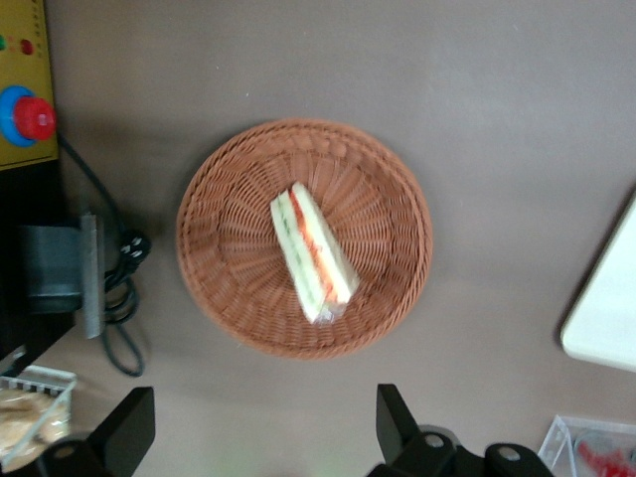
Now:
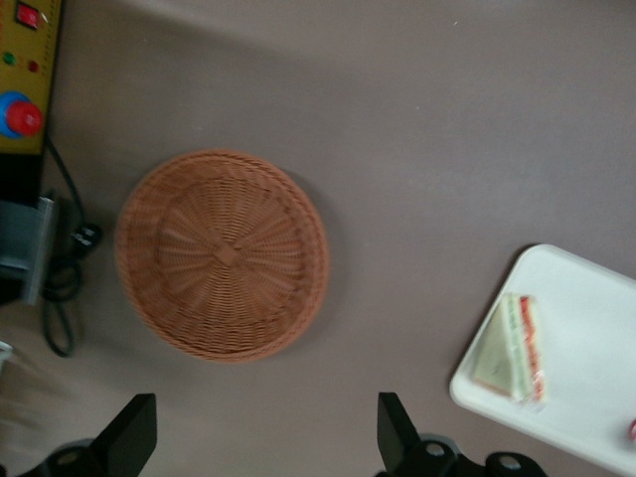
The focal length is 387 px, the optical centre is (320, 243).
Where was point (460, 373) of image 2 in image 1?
[572, 324]
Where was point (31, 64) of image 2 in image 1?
[23, 44]
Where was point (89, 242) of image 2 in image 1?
[139, 253]
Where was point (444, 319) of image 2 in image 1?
[552, 271]
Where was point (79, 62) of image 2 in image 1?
[78, 30]
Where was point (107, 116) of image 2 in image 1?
[128, 97]
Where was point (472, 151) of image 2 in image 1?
[583, 72]
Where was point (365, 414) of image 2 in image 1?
[470, 381]
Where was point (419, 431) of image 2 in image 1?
[528, 388]
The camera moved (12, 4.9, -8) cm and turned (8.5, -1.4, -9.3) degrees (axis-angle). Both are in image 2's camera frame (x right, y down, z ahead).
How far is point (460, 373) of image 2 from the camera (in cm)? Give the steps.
In image 1: (572, 324)
Lens distortion: small
Corrected for the turn = (572, 324) rotated by (-8.5, 1.4, 9.3) degrees = (577, 432)
Disparity in x = 577 − 460 = 117 px
Pixels from centre = 577 − 320 = 257 px
Depth = (focal length × move right − pixels from centre × move ahead) / disparity = (387 × 12 − 257 × (-8)) / 117 = (4644 − (-2056)) / 117 = 6700 / 117 = 57.3 cm
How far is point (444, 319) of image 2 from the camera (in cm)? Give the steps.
In image 1: (552, 271)
Lens distortion: small
Corrected for the turn = (552, 271) rotated by (-8.5, 1.4, 9.3) degrees = (559, 371)
Disparity in x = 559 − 444 = 115 px
Pixels from centre = 559 − 320 = 239 px
Depth = (focal length × move right − pixels from centre × move ahead) / disparity = (387 × 12 − 239 × (-8)) / 115 = (4644 − (-1912)) / 115 = 6556 / 115 = 57.0 cm
